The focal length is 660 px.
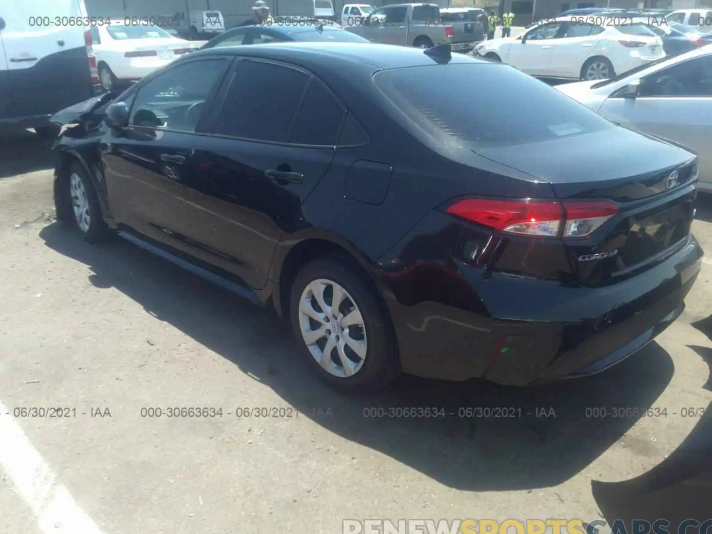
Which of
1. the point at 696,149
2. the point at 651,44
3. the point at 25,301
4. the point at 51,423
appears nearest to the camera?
the point at 51,423

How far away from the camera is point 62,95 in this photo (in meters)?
8.32

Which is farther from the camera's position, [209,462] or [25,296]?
[25,296]

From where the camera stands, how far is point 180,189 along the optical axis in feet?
13.9

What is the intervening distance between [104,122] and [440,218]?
3388mm

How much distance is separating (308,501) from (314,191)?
1458 mm

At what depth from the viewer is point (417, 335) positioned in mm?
3006

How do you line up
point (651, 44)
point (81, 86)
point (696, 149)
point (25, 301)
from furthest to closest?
point (651, 44)
point (81, 86)
point (696, 149)
point (25, 301)

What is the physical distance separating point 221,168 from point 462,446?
2.04m

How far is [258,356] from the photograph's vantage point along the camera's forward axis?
155 inches

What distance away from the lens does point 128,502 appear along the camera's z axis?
2808 millimetres

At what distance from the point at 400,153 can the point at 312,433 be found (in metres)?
1.40

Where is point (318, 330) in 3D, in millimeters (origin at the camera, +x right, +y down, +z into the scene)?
(-198, 334, 3483)

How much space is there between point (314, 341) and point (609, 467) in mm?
1538

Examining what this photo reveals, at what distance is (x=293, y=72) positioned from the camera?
3.67 metres

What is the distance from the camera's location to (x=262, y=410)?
342 centimetres

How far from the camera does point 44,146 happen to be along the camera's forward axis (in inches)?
376

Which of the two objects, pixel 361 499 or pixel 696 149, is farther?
pixel 696 149

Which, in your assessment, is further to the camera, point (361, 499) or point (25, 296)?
point (25, 296)

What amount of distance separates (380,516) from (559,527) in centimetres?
71

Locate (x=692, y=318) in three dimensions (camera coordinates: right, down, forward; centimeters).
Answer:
(218, 33, 431)

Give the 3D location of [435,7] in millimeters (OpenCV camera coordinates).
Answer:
(2907, -9482, 24064)

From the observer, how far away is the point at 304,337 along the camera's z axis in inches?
141
